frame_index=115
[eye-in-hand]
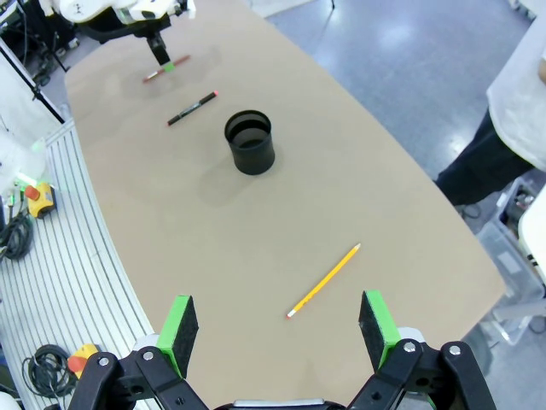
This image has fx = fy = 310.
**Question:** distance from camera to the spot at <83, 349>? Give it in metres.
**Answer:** 0.572 m

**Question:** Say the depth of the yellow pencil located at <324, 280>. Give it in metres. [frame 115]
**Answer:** 0.513 m

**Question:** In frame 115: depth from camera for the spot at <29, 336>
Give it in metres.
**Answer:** 0.639 m

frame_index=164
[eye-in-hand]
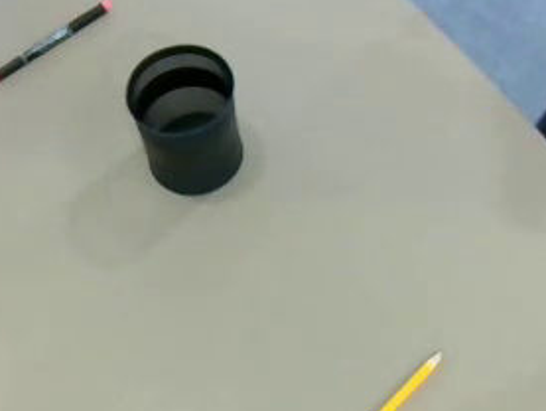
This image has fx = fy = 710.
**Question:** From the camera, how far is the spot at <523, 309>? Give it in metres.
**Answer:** 0.548 m

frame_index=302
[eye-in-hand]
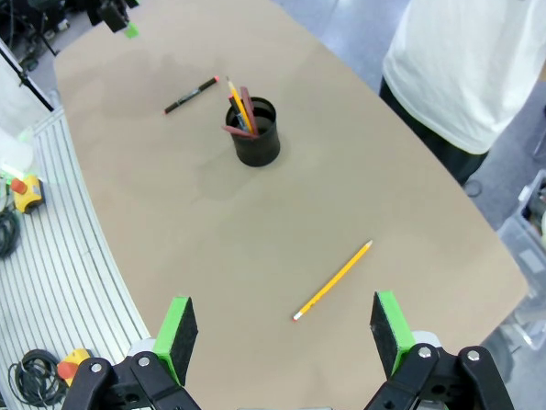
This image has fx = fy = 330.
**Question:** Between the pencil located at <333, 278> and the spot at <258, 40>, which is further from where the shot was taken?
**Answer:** The spot at <258, 40>

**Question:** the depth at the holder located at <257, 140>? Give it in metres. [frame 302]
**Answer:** 0.521 m

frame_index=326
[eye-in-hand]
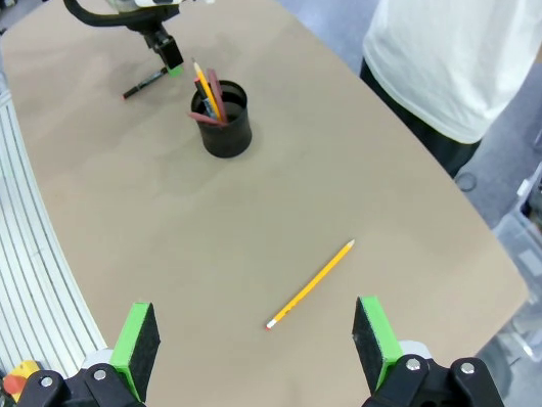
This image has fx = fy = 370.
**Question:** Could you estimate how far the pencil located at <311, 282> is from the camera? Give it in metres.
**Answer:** 0.517 m

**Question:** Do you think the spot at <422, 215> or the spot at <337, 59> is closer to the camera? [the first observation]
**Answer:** The spot at <422, 215>

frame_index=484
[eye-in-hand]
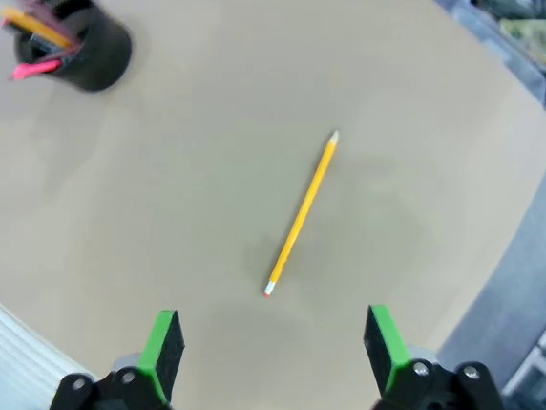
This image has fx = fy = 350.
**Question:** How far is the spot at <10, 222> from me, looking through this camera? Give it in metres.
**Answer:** 0.330 m

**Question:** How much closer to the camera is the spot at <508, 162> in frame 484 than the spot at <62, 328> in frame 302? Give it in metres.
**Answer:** 0.306 m

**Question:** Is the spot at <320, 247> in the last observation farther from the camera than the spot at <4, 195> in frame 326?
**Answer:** No

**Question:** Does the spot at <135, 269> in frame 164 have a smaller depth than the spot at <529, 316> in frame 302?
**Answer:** Yes

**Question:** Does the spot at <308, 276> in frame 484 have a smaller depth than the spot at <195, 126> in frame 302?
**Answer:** Yes

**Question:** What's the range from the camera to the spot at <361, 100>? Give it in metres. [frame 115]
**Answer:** 1.788 m

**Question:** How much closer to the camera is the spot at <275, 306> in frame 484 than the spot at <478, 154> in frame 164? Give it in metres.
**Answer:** 0.252 m

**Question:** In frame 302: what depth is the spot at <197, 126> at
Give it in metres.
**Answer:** 0.641 m

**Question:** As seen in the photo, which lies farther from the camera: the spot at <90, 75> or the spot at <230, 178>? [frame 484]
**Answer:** The spot at <230, 178>

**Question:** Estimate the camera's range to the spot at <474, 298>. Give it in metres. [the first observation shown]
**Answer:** 0.482 m

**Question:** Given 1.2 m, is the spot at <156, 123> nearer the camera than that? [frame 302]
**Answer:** Yes

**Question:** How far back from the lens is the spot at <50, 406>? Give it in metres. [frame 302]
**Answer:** 0.566 m

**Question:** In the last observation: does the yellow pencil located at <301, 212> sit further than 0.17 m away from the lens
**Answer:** Yes

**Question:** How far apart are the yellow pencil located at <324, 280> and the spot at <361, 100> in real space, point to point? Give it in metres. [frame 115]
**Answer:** 1.582 m

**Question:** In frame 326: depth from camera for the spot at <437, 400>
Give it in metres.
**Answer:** 0.085 m

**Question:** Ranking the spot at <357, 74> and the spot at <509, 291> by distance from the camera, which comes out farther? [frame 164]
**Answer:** The spot at <357, 74>

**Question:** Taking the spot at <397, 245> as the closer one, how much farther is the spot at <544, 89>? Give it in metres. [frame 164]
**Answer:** 1.198 m

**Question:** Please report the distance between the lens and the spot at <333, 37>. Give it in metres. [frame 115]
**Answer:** 2.017 m

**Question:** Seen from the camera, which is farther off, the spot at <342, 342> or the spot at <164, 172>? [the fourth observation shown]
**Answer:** The spot at <164, 172>

